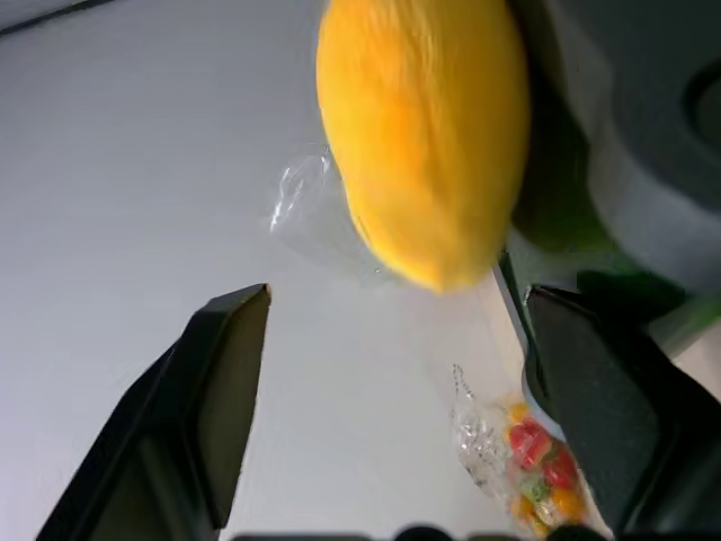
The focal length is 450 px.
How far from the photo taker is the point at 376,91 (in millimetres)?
85

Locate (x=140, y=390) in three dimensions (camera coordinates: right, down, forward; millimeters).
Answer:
(-34, 18, 68)

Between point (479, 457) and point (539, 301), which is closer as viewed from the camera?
point (539, 301)

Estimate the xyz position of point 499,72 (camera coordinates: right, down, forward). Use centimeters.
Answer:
(2.6, -3.8, 8.4)

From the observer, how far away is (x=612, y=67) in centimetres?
6.3

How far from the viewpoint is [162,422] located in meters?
0.06

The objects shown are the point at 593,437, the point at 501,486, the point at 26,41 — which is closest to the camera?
the point at 593,437

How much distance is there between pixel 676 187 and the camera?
0.05 m

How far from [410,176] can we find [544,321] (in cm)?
4.3

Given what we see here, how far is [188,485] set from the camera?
0.07 m

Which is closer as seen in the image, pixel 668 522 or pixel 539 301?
pixel 668 522

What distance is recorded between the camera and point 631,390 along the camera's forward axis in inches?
2.66

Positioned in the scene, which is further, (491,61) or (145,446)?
(491,61)

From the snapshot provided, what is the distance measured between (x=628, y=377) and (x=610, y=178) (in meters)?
0.03

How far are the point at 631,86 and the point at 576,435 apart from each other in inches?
2.47

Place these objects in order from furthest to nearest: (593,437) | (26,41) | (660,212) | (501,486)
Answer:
(26,41)
(501,486)
(593,437)
(660,212)

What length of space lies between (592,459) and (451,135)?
6.5cm

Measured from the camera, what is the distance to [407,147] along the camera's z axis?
8.6 cm

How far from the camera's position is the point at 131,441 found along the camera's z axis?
0.196 feet

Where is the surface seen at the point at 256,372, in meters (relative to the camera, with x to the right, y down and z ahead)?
(-0.022, 0.022, 0.095)

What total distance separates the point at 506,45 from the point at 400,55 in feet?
0.07

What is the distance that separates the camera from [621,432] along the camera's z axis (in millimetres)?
72
